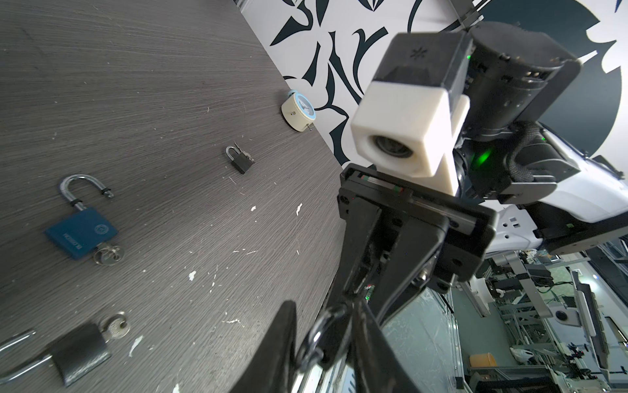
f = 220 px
Question: Applying a synthetic depth-of-field filter focused right near the lens, which would lose more detail, the small padlock at 243,160 or the blue padlock at 81,233?
Answer: the small padlock

Question: Relative to the gripper in the camera image, which side does the blue padlock at 81,233 occupy, left or right?
Answer: left

Question: If the small padlock at 243,160 tows the blue padlock at 81,233 behind it, which way is the pair heading in the image, left or right?
Answer: right

Question: With y pointing up, when moving the mouse from the blue padlock at 81,233 to the small padlock at 243,160, is the vertical offset negative or positive?
Answer: positive

Question: If this photo were rotated 180 degrees, which would then sit nearer the top edge, the blue padlock at 81,233 or the small padlock at 243,160?
Answer: the blue padlock

